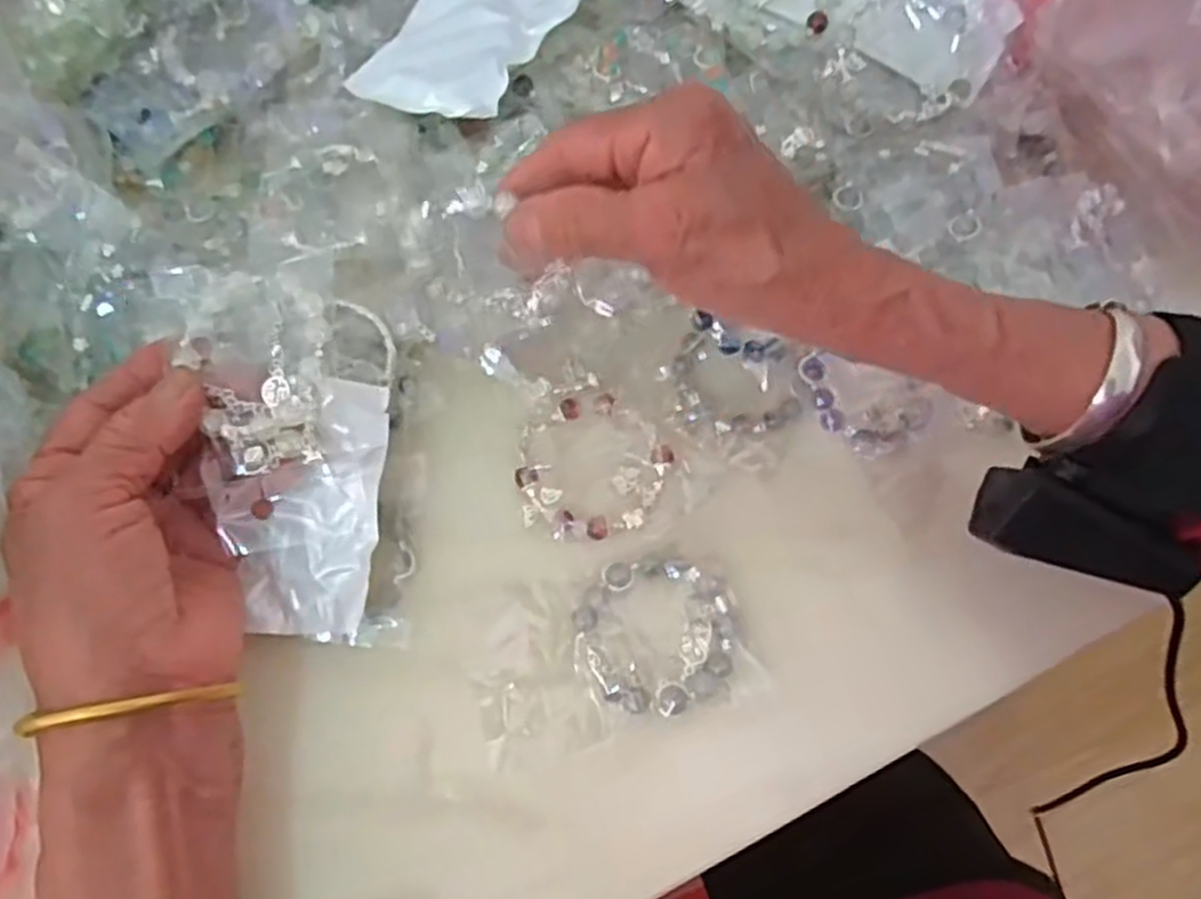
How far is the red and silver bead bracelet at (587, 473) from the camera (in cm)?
32.8
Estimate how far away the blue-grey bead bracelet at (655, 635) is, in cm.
30.2
